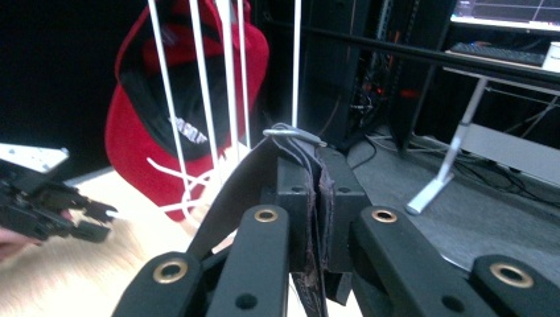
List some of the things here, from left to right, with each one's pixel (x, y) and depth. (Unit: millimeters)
1. red cap: [132, 136]; 359 mm
2. black keyboard: [481, 50]; 1143 mm
3. gray metal desk: [540, 161]; 1274 mm

